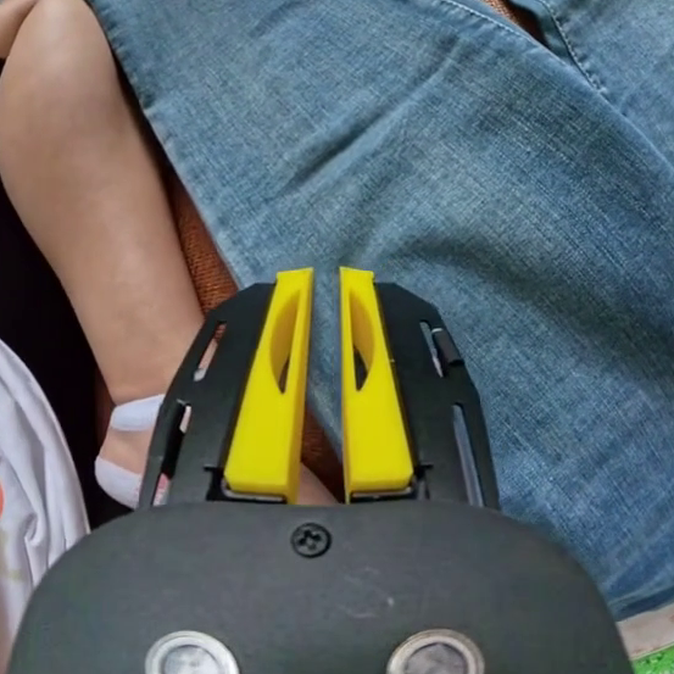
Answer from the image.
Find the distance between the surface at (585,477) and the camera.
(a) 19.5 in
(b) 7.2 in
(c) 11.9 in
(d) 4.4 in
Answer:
(b) 7.2 in
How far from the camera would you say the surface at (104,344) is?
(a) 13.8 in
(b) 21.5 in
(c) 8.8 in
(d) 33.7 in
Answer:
(c) 8.8 in
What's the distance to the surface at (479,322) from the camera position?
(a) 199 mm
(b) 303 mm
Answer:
(a) 199 mm
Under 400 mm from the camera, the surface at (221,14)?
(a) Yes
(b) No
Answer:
(a) Yes
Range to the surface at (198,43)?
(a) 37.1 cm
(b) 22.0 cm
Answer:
(b) 22.0 cm
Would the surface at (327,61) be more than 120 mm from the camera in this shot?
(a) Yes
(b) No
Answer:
(a) Yes
